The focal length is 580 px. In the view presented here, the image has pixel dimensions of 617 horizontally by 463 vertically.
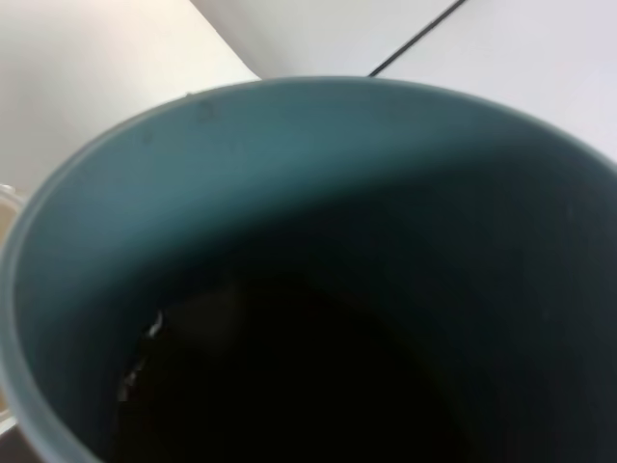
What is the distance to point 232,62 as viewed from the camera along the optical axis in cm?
35.2

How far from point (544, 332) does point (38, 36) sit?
0.903ft

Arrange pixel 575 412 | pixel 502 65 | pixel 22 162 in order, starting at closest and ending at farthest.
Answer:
1. pixel 575 412
2. pixel 22 162
3. pixel 502 65

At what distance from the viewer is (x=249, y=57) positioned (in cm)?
39.3

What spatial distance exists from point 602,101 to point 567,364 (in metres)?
0.24

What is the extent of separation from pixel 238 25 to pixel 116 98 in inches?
4.80

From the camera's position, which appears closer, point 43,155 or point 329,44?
point 43,155

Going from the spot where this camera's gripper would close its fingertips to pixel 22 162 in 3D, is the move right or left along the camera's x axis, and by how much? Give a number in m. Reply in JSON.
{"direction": "left", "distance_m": 0.132}

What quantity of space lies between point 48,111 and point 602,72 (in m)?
0.27

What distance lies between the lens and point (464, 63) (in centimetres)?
33.3

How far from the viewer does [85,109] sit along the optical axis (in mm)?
289

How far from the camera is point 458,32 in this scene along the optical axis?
13.00 inches

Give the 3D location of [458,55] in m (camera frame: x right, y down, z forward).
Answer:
(0.087, -0.103, 0.334)

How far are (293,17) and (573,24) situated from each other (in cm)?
17.0

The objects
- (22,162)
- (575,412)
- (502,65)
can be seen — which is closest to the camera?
(575,412)

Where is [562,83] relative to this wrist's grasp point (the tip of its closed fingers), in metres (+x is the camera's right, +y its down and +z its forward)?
(0.128, -0.109, 0.183)

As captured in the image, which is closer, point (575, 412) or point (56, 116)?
point (575, 412)

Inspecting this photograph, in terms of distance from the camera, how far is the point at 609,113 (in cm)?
29.8

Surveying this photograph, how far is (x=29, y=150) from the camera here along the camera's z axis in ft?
0.88

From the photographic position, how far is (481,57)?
1.065ft

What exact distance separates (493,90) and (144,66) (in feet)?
0.63

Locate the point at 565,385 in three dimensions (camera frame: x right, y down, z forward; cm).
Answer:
(4.6, 2.7, 10.4)

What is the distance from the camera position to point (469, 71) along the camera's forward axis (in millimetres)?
333

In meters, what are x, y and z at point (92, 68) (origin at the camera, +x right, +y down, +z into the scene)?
(-0.109, -0.084, 0.298)

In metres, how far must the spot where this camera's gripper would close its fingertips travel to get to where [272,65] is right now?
0.31
